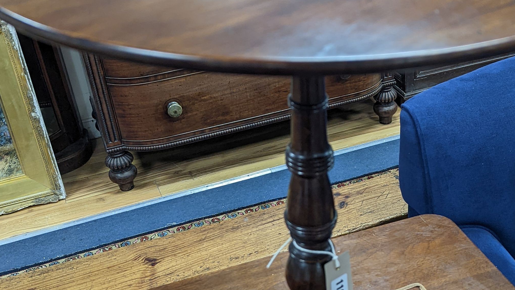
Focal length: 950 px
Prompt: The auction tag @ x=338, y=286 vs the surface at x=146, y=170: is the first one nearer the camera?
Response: yep

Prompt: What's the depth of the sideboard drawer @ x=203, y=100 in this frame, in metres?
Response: about 2.255 metres

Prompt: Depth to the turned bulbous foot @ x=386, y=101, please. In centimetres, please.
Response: about 255.7 centimetres

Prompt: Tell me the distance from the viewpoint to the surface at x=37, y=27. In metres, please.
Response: about 0.758 metres

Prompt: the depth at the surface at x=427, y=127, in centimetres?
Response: about 139.6 centimetres

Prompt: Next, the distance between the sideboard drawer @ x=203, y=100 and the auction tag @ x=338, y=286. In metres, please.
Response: about 1.307 metres

